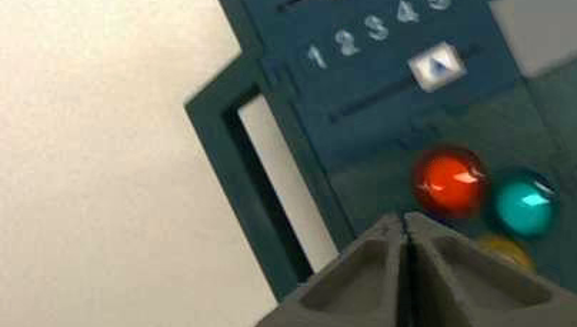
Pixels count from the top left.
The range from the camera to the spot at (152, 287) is 16.0in.
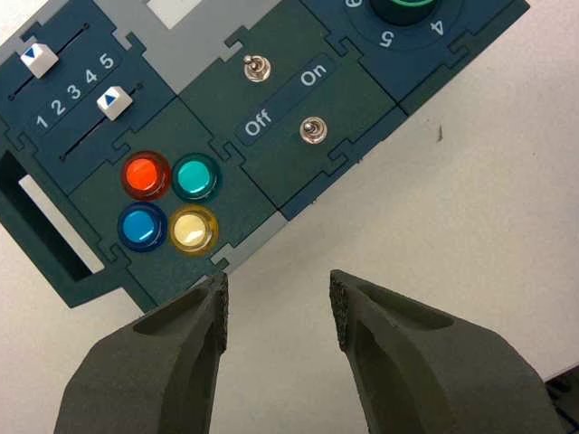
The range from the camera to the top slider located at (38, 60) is 9.2in.
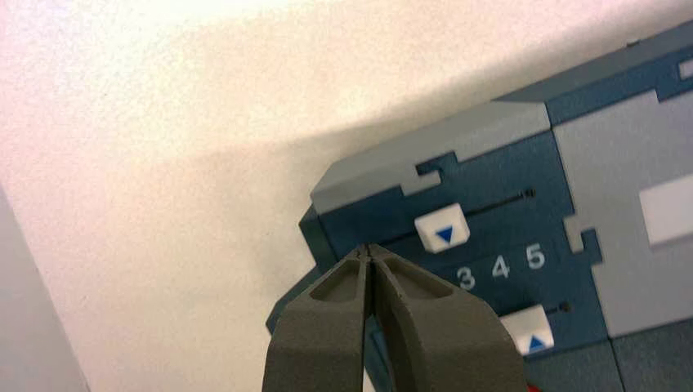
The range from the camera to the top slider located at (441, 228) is 5.6in.
